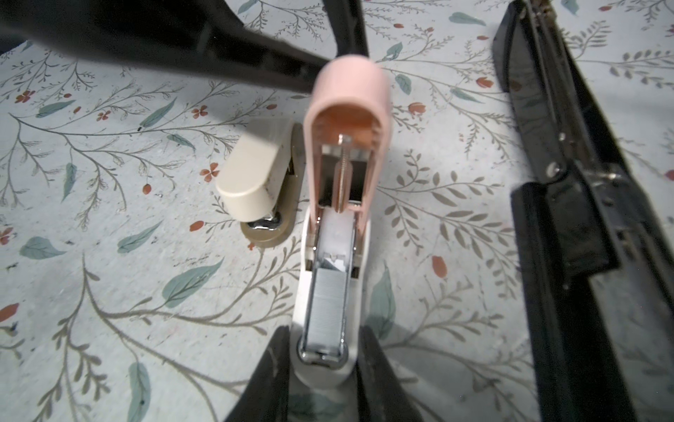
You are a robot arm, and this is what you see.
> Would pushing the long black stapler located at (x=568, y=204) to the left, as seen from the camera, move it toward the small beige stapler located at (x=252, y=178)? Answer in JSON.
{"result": "yes"}
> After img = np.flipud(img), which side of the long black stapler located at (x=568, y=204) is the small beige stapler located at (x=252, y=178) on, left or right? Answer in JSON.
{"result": "left"}
